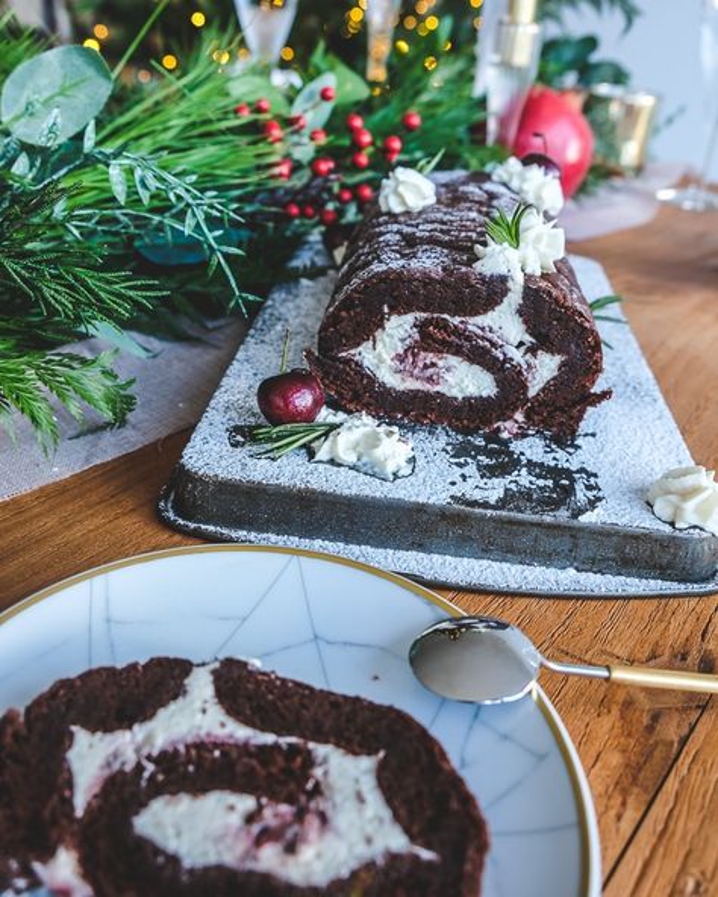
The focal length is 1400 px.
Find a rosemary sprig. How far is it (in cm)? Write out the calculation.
Position in the image: (285, 437)
Edges: (247, 441), (340, 425)
Size in the image = √((340 − 247)² + (441 − 425)²) = 94 px
Actual size ≈ 3.5 cm
Depth = focal length × actual size ÷ size in the image = 1400 × 3.5 ÷ 94 = 52.1 cm
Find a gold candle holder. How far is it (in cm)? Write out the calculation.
Position in the image: (621, 125)
Edges: (614, 85), (630, 173)
Size in the image = √((630 − 614)² + (173 − 85)²) = 89 px
Actual size ≈ 6.0 cm
Depth = focal length × actual size ÷ size in the image = 1400 × 6.0 ÷ 89 = 94.4 cm
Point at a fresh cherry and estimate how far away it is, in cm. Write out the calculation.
Position in the image: (291, 397)
Edges: (258, 402), (323, 394)
Size in the image = √((323 − 258)² + (402 − 394)²) = 65 px
Actual size ≈ 2.5 cm
Depth = focal length × actual size ÷ size in the image = 1400 × 2.5 ÷ 65 = 53.8 cm
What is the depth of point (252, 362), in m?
0.58
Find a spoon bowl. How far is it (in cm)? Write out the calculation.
Position in the image: (476, 659)
Edges: (409, 653), (540, 667)
Size in the image = √((540 − 409)² + (667 − 653)²) = 132 px
Actual size ≈ 4.0 cm
Depth = focal length × actual size ÷ size in the image = 1400 × 4.0 ÷ 132 = 42.4 cm
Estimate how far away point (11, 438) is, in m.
0.53
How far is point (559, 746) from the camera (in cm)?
39.9
